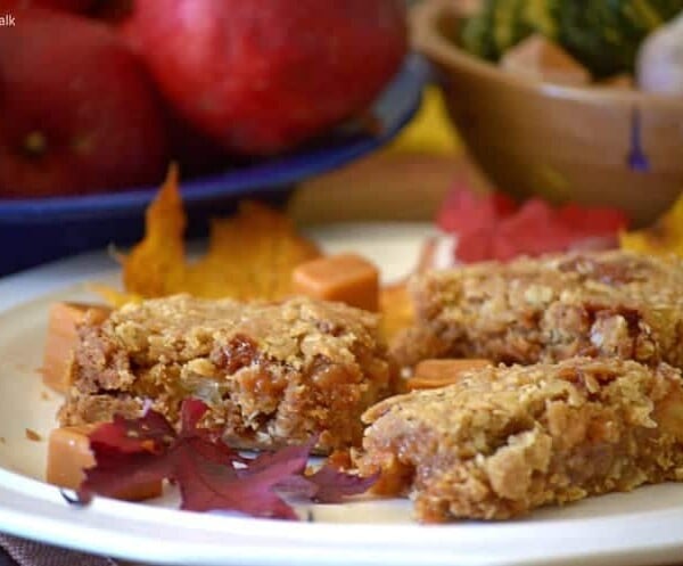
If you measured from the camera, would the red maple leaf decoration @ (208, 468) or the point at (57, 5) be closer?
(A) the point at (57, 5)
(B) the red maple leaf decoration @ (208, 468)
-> (B)
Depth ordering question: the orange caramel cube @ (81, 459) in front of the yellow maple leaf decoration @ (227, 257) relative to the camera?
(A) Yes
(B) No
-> (A)
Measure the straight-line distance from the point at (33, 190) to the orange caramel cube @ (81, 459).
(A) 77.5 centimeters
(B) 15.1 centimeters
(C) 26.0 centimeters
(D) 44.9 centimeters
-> (B)
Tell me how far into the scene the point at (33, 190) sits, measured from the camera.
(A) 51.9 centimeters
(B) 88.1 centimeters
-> (A)
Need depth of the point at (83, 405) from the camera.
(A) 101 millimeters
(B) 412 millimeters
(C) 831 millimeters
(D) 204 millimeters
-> (B)
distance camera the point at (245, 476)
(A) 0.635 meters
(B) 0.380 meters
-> (B)
